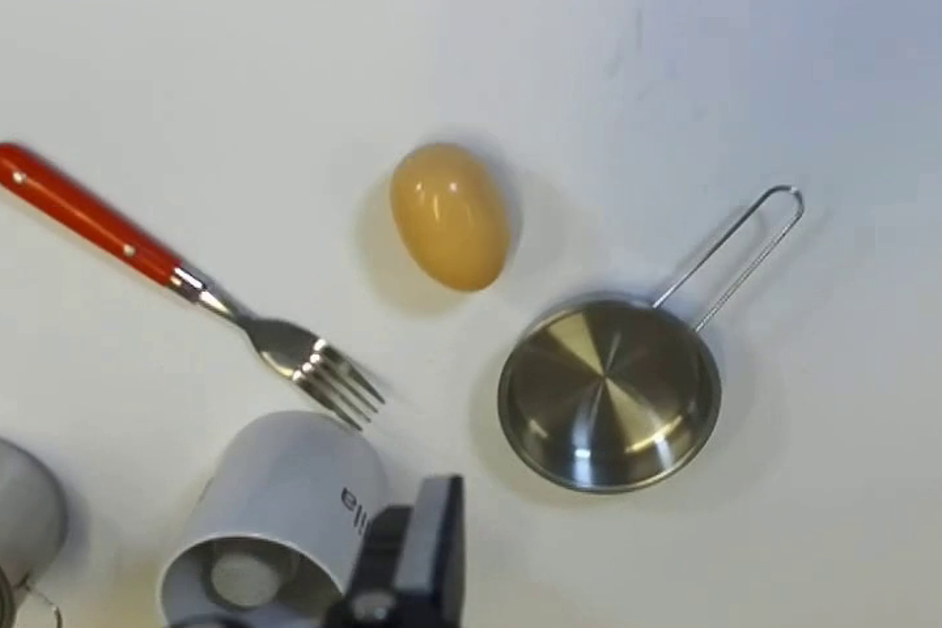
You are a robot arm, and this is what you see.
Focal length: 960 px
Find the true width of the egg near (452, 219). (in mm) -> about 44mm
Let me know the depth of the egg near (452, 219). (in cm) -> about 37.6cm
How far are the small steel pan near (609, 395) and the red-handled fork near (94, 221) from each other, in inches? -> about 9.1in
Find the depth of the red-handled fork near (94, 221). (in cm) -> about 40.5cm
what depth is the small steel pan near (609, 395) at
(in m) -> about 0.427m
